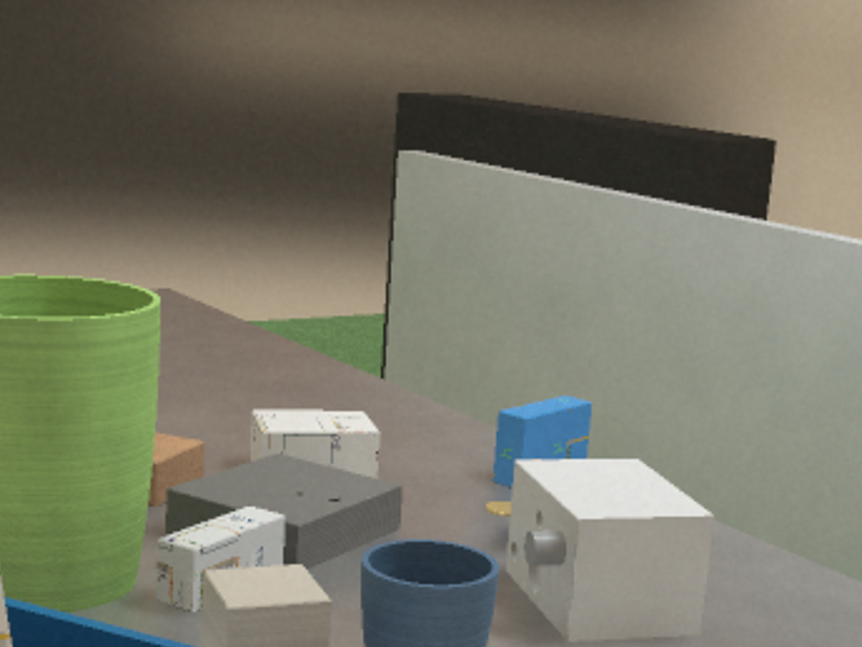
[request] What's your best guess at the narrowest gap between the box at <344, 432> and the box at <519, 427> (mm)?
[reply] approximately 67 mm
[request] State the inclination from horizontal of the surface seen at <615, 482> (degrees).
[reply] approximately 0°
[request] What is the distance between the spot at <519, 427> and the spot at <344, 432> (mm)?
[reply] approximately 96 mm
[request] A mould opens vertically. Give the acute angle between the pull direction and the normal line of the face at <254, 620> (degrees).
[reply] approximately 89°
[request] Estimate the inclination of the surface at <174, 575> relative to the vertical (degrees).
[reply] approximately 0°
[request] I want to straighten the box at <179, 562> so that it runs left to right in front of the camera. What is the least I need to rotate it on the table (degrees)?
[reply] approximately 58°
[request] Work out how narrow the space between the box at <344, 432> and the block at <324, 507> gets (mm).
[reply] approximately 16 mm
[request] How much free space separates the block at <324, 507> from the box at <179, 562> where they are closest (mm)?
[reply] approximately 5 mm
